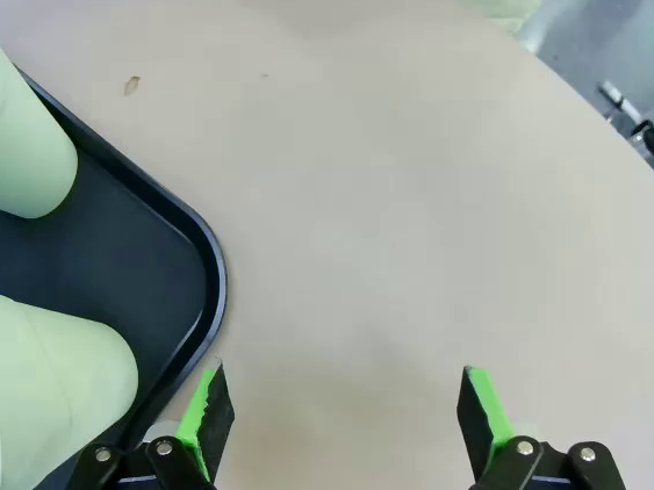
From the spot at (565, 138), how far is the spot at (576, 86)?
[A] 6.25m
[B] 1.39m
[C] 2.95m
B
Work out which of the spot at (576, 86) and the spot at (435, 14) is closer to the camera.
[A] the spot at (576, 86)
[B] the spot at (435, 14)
B
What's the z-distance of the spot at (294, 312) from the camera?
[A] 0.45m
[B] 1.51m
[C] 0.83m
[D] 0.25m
D
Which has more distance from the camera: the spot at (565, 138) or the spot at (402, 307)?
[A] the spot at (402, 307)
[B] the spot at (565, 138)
B
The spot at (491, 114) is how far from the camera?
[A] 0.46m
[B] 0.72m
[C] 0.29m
C
